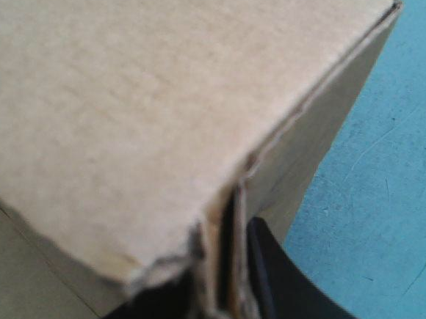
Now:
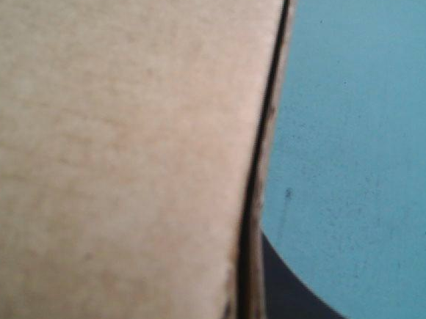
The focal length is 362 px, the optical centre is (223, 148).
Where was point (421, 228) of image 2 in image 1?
out of view
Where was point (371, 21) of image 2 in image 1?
out of view
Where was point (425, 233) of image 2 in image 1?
out of view
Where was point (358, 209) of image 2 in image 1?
out of view
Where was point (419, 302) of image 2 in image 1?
out of view
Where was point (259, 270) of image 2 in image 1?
on the gripper
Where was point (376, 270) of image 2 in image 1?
out of view
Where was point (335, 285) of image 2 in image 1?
out of view
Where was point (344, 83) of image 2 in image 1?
out of view
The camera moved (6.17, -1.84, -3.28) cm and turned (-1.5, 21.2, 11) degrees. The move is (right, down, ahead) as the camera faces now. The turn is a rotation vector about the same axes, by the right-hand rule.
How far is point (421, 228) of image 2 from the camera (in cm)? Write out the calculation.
Same point in image 1: out of view, so can't triangulate
Estimated depth ~ 33.5 cm
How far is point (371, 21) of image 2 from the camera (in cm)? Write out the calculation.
Same point in image 1: out of view, so can't triangulate
Estimated depth ~ 43.3 cm
